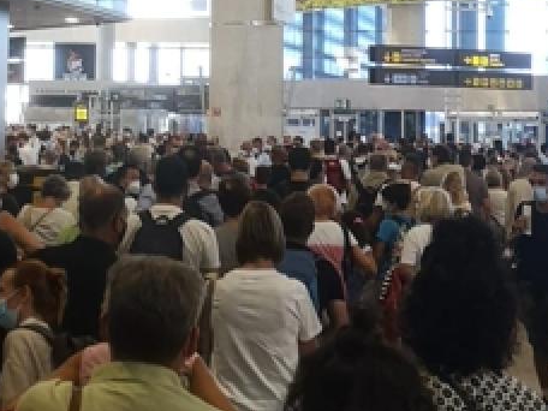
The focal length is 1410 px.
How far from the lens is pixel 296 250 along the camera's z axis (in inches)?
283

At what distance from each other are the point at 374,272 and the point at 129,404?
6.03 m

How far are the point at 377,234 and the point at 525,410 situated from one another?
7.31 metres

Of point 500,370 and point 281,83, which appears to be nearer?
point 500,370

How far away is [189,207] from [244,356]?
4289mm

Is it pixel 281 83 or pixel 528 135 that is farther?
pixel 528 135

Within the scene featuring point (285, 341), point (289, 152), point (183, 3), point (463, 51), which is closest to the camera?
point (285, 341)

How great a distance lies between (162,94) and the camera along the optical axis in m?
42.6

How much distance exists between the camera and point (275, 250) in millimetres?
5956

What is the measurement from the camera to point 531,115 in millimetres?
42796

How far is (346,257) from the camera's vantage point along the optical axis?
30.4 feet

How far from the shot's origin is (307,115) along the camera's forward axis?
1640 inches

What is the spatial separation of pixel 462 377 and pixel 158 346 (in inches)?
27.7

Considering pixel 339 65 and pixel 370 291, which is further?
pixel 339 65

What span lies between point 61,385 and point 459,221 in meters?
1.17

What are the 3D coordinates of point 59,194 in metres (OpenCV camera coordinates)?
(-1.31, -0.07, 8.56)

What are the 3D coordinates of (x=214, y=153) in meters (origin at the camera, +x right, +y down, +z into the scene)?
(-0.63, -0.55, 14.86)

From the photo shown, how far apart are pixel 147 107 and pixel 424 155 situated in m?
23.3

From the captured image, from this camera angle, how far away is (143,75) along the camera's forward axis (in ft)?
250

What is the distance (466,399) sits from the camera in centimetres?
320

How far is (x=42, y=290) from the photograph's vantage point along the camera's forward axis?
17.3 ft

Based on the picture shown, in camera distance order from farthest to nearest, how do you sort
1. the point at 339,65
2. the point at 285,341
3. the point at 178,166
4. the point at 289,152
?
the point at 339,65
the point at 289,152
the point at 178,166
the point at 285,341

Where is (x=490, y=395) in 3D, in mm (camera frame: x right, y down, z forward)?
(486, 431, 3246)
